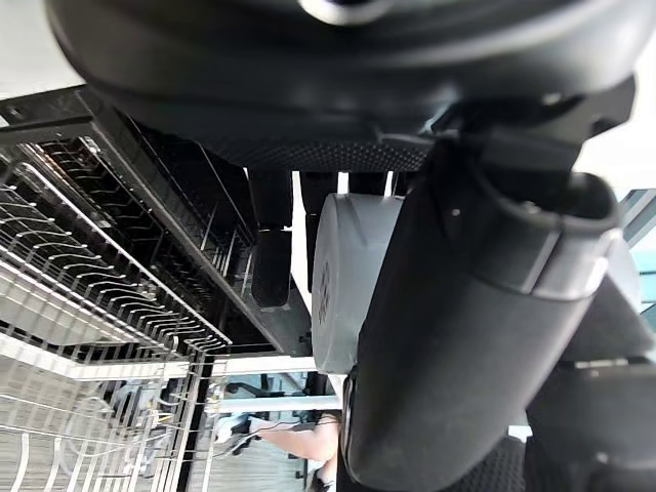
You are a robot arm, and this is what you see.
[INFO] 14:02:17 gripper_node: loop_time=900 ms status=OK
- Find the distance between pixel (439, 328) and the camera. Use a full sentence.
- From where the picture was taken, pixel (439, 328) is about 51 millimetres away.
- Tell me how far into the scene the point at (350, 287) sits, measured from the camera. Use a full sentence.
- The camera sees the point at (350, 287) at a depth of 91 millimetres.
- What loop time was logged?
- 900 ms
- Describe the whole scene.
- Large black parts of a gripper or robot fill the top and right of the view, with a pale, rounded object between them. On the left are dark racks and metal wire grids that look like part of a dishwasher. Near the bottom, a person's bare arm and a greyish floor can be seen in the background.
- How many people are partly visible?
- One person is partly visible.
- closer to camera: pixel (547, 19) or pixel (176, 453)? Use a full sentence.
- Pixel (547, 19) and pixel (176, 453) differ in depth, and the closer of them is pixel (547, 19).
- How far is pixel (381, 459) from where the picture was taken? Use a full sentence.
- The z-distance from the camera to pixel (381, 459) is 70 millimetres.
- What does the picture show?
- A close-up wrist or gripper camera view of black gripper parts and a pale round object, with black wire racks on the left and a person's arm in the background.
